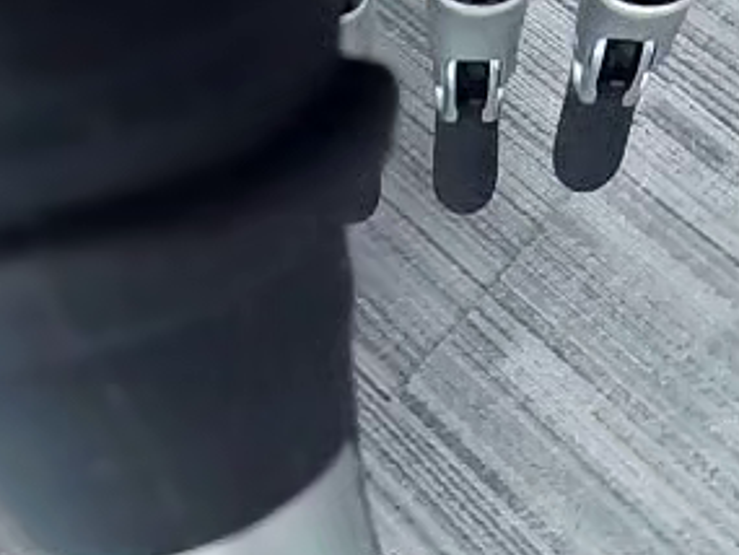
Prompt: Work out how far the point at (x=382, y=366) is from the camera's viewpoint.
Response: 60.8 cm

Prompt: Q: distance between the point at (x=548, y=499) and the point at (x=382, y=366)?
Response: 16.0 cm

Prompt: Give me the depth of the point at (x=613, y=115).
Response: 16.5 cm

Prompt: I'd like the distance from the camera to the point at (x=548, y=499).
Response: 54.5 cm

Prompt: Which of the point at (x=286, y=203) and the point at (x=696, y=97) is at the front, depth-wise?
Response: the point at (x=286, y=203)

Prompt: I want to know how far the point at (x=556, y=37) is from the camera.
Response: 60.2 cm

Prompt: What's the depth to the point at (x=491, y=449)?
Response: 56.6 cm

